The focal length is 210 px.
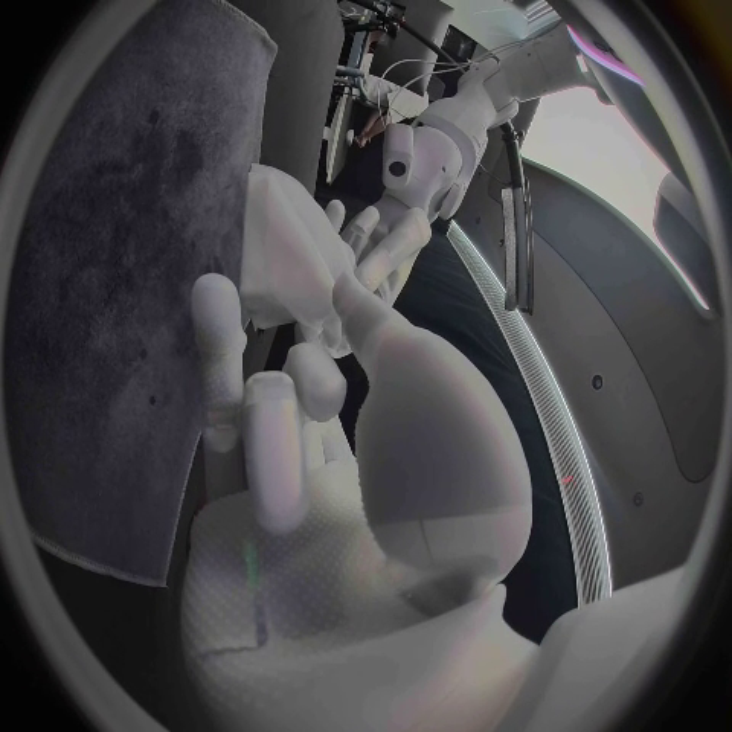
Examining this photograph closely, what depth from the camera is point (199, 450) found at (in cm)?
17.2

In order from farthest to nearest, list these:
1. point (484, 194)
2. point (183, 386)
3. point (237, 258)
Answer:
point (484, 194)
point (237, 258)
point (183, 386)

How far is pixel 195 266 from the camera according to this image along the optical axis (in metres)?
0.133

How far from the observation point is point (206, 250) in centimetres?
14.3

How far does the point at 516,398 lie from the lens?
115.2 centimetres

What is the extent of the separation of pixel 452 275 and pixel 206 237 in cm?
221.0

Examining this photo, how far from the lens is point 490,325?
1597 millimetres

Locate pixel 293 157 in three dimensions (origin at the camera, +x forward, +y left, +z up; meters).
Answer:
(0.303, 0.128, 0.319)

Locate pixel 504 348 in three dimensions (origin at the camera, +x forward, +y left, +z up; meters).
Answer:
(1.451, -1.189, 0.115)

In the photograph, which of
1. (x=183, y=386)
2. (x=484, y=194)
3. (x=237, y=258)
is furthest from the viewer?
(x=484, y=194)

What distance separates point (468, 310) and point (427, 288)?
40.5cm

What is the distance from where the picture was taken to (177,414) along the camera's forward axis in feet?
0.439

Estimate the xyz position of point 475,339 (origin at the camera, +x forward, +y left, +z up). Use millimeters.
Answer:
(1398, -864, 160)

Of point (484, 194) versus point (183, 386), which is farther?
point (484, 194)

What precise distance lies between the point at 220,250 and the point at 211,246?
18mm

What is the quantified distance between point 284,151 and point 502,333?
1.931 meters

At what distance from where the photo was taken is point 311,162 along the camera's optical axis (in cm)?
44.5

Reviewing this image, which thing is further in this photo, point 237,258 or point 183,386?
point 237,258

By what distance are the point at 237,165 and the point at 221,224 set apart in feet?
0.176

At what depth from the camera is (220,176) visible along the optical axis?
12.8 cm

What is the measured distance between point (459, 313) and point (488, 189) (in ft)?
5.110

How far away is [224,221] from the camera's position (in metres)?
0.160
